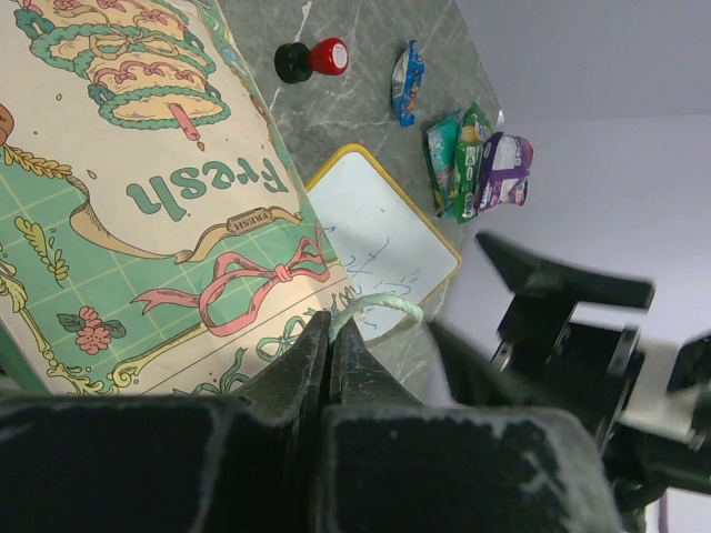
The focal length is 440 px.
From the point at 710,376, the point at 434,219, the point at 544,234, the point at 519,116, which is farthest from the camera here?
the point at 519,116

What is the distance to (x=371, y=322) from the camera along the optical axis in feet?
1.917

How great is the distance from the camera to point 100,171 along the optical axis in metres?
0.185

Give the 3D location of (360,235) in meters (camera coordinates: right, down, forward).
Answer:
(0.006, -0.035, 0.459)

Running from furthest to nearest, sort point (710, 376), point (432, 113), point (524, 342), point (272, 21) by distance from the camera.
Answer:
point (432, 113), point (272, 21), point (524, 342), point (710, 376)

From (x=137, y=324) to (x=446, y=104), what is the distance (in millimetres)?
742

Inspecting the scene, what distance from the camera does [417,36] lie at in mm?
683

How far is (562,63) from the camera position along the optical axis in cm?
82.8

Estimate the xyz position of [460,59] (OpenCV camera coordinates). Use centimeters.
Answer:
(19.9, -39.4, 81.0)

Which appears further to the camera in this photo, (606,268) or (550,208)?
(550,208)

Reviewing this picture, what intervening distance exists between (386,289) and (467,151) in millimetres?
303

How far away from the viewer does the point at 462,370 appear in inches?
11.86

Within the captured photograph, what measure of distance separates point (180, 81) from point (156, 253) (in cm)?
9.7

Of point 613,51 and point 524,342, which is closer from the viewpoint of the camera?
point 524,342

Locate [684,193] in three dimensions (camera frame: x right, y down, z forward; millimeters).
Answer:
(618, -141, 804)

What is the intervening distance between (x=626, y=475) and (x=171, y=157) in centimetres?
37.7

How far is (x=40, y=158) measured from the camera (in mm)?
178

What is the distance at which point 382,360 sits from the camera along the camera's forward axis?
749mm

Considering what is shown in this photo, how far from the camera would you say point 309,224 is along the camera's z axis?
0.813 feet

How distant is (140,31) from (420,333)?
2.368 ft

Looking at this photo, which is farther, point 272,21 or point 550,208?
point 550,208

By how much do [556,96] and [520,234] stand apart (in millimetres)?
304

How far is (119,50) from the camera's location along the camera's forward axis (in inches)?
8.20
